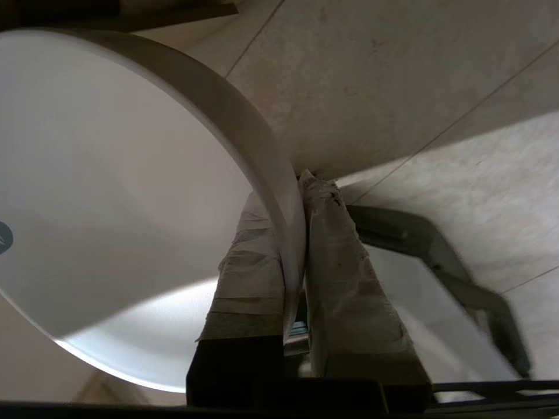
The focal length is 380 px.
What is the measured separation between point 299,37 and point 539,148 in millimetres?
422

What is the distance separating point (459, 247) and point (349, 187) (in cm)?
23.8

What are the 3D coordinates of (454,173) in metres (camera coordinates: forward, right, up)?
(0.664, 0.300, 0.062)

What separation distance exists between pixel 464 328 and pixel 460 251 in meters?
0.24

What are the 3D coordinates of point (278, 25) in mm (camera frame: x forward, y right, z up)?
(617, -2, 301)

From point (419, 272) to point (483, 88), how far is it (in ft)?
1.01

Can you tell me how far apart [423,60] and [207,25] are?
13.06 inches

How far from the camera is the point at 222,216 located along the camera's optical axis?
6.94 inches

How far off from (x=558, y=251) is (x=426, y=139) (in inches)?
12.47

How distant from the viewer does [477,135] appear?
62.5 cm

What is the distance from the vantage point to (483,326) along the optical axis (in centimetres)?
53.4

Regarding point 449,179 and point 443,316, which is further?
point 449,179

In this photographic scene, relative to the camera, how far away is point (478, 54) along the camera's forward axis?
0.57m

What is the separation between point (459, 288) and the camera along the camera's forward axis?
52.1 centimetres

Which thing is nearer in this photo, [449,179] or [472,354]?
[472,354]

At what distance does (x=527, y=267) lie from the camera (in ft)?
2.35

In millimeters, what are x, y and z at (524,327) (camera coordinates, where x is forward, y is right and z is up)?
(784, 497, -241)

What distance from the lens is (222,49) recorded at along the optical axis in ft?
2.15

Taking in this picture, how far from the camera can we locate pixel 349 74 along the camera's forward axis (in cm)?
62.7

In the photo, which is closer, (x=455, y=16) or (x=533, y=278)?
(x=455, y=16)

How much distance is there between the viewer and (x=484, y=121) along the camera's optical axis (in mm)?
612
